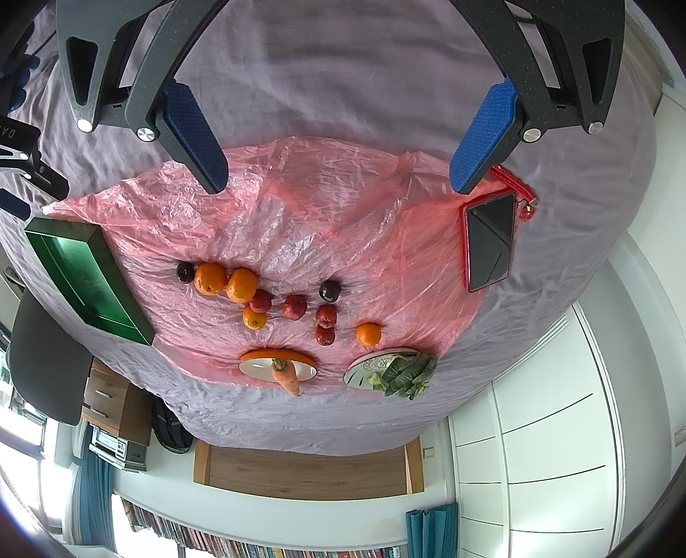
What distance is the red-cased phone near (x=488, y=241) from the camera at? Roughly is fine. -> 0.29m.
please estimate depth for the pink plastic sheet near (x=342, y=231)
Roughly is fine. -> 0.26m.
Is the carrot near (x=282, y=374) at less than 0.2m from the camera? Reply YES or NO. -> NO.
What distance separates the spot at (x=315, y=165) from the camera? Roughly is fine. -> 0.21m.
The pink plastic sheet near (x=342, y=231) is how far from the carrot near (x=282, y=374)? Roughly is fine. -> 0.35m.
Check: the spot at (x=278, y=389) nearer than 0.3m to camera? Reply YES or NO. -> NO.
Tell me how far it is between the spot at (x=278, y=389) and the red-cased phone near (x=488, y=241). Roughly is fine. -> 0.63m.
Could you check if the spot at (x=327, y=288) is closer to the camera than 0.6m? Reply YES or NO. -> YES.
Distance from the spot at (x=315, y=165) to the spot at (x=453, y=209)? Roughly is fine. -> 0.15m.
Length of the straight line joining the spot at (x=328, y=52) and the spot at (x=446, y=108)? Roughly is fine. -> 0.11m.
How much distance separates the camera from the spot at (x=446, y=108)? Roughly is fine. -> 0.18m.
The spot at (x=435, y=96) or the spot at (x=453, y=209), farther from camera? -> The spot at (x=453, y=209).
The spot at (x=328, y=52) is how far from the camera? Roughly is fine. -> 0.15m.
